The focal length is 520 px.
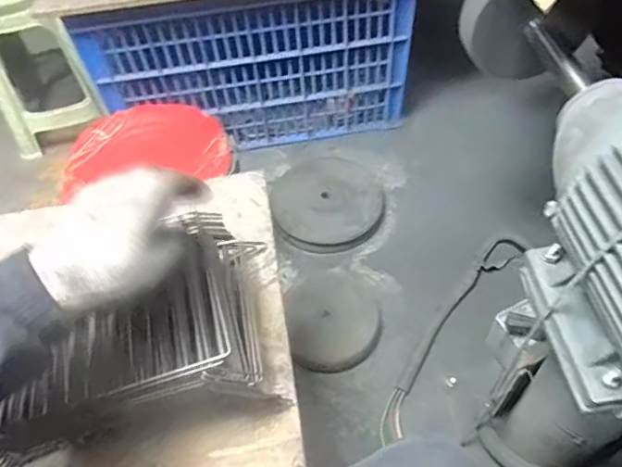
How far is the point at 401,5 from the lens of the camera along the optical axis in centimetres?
124.6

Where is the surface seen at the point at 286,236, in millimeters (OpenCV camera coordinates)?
(-60, 8, 1269)

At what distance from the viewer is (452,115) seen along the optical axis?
1.461 m

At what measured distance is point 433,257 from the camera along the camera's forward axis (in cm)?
124.0

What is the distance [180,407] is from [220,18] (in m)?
0.940

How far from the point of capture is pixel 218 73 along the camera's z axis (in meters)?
1.316

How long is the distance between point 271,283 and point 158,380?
0.716 ft

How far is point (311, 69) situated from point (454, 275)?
63.7 centimetres

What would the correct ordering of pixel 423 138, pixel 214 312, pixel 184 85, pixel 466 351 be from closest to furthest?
1. pixel 214 312
2. pixel 466 351
3. pixel 184 85
4. pixel 423 138

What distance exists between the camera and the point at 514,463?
2.938ft

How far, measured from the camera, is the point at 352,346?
1.067m

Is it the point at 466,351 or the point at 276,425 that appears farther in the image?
the point at 466,351

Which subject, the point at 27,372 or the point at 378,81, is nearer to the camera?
the point at 27,372

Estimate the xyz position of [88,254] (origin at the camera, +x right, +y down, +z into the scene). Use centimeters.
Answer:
(-16.1, 1.5, 37.7)

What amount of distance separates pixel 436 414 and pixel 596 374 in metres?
0.505

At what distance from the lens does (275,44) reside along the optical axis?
1.272 metres

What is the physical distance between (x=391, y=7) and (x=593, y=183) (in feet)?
2.875

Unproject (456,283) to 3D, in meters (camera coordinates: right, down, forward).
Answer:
(0.328, 0.113, 1.173)

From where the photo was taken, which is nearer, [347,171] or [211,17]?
[211,17]

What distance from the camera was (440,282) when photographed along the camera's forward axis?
1.190 m

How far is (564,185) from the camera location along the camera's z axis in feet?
1.870

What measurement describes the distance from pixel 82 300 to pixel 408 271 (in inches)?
37.69

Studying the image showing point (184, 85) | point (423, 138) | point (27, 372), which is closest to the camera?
point (27, 372)
